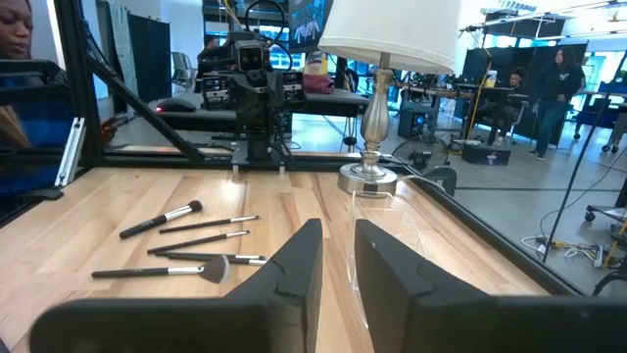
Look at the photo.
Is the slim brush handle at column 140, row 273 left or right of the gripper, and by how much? left: 21.1 centimetres
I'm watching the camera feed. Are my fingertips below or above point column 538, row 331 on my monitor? above
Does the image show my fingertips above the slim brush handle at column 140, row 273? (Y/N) Y
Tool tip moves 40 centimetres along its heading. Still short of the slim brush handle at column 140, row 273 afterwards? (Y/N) N
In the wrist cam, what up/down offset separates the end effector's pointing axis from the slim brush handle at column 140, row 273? down: 17.8 centimetres
